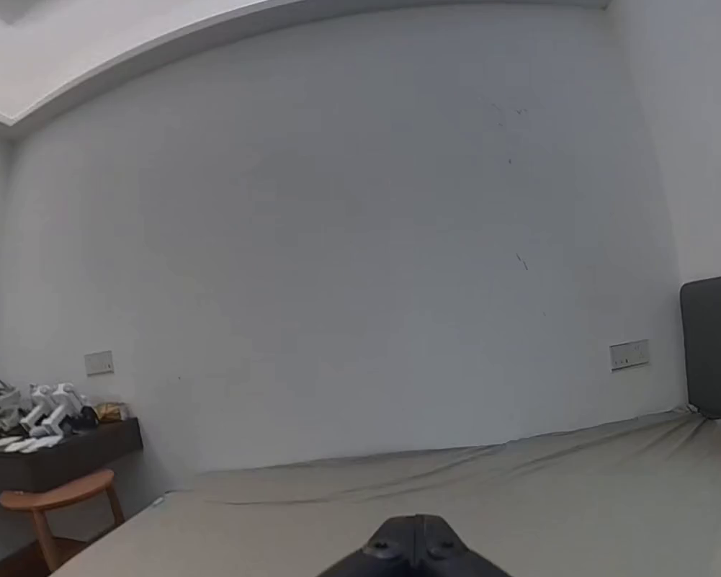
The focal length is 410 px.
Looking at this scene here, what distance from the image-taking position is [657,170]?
4.476 ft

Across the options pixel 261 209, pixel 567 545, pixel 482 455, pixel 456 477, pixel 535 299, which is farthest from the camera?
pixel 261 209

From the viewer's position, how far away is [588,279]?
1.36 meters

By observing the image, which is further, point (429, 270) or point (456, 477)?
point (429, 270)

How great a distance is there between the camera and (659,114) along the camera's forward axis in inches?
50.62

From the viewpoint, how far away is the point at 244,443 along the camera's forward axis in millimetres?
1475

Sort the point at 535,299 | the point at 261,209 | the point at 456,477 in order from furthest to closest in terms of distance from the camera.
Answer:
the point at 261,209
the point at 535,299
the point at 456,477

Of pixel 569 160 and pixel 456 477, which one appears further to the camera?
pixel 569 160

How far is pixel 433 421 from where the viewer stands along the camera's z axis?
138.7 centimetres

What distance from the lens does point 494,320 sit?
4.579ft

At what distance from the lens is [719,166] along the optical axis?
99.9 cm

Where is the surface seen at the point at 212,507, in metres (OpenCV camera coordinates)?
(-0.480, 0.656, 1.098)

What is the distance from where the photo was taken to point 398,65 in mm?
1544

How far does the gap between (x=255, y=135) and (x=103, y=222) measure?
2.634 feet

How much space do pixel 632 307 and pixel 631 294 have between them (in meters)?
0.05

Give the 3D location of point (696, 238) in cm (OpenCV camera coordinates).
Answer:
(124.2, -23.5, 118.6)

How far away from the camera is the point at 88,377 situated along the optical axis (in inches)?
62.95

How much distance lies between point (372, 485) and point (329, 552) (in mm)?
383

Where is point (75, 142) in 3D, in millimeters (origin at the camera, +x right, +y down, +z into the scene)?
(-1477, -783, 1735)

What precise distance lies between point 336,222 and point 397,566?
4.810 feet

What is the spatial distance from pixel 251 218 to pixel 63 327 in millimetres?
1081

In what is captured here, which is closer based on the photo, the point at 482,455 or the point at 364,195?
the point at 482,455

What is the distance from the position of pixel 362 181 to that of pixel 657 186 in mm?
1204
